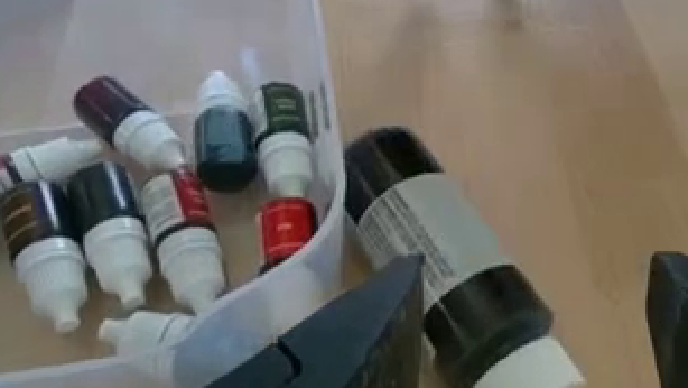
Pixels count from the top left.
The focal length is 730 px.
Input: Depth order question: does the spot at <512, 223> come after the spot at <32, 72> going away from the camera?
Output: No.
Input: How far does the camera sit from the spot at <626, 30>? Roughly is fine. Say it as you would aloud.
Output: Twelve inches.
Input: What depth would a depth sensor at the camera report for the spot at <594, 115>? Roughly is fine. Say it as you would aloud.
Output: Ten inches.
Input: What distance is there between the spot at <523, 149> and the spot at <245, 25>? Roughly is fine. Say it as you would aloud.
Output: Five inches.
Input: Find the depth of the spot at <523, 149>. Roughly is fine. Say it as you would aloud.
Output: Ten inches.
